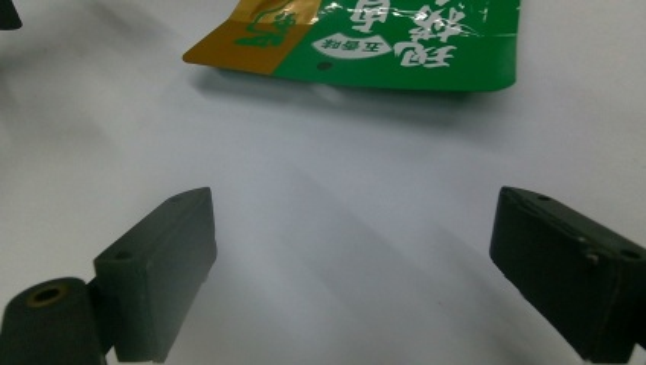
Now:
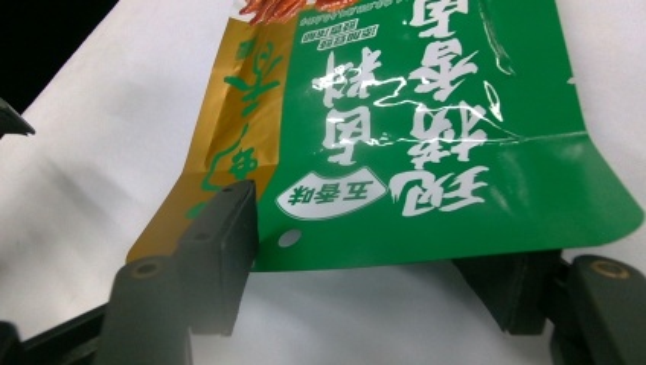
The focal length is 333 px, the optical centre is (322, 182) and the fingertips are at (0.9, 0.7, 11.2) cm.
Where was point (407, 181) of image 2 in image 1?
[406, 47]
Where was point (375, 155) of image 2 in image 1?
[387, 30]
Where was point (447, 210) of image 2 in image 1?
[427, 66]
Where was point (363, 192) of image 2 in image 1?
[376, 48]
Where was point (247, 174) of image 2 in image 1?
[287, 27]
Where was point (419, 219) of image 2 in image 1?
[410, 68]
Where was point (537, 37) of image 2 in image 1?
out of view
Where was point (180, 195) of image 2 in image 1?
[227, 31]
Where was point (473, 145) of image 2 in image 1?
[451, 33]
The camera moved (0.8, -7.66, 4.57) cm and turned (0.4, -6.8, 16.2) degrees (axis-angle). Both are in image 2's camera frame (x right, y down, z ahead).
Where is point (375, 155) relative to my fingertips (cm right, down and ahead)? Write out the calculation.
Same point in image 1: (387, 30)
Lens distortion: small
Without the rotation = (387, 30) rotated by (-0.4, 6.8, -16.2) degrees = (382, 11)
Disparity in y = 11 − 155 = -144 px
Pixels from centre = 11 − 182 = -171 px
Depth = (focal length × move down − pixels from centre × move ahead) ÷ disparity = (333 × (-7.66) − (-171) × 4.57) ÷ (-144) = (-2550.78 − (-781.47)) ÷ (-144) = -1769.31 ÷ (-144) = 12.3 cm
Right of the camera = (x − centre x) × depth ÷ focal length = (375 − 322) × 12.3 ÷ 333 = 2.0 cm
Down from the camera = (y − centre y) × depth ÷ focal length = (155 − 182) × 12.3 ÷ 333 = -1.0 cm
Offset = (right, down, depth) − fingertips = (2.0, -1.0, 12.3) − (0.9, 0.7, 11.2) = (1.1, -1.7, 1.1) cm
Is that point where the fingertips would close? no
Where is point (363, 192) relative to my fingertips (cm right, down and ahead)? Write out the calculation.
Same point in image 1: (376, 48)
Lens distortion: small
Without the rotation = (376, 48) rotated by (-0.4, 6.8, -16.2) degrees = (376, 33)
Disparity in y = 33 − 192 = -159 px
Pixels from centre = 33 − 182 = -149 px
Depth = (focal length × move down − pixels from centre × move ahead) ÷ disparity = (333 × (-7.66) − (-149) × 4.57) ÷ (-159) = (-2550.78 − (-680.93)) ÷ (-159) = -1869.85 ÷ (-159) = 11.8 cm
Right of the camera = (x − centre x) × depth ÷ focal length = (363 − 322) × 11.8 ÷ 333 = 1.5 cm
Down from the camera = (y − centre y) × depth ÷ focal length = (192 − 182) × 11.8 ÷ 333 = 0.4 cm
Offset = (right, down, depth) − fingertips = (1.5, 0.4, 11.8) − (0.9, 0.7, 11.2) = (0.6, -0.3, 0.6) cm
Is that point where the fingertips would close? maybe
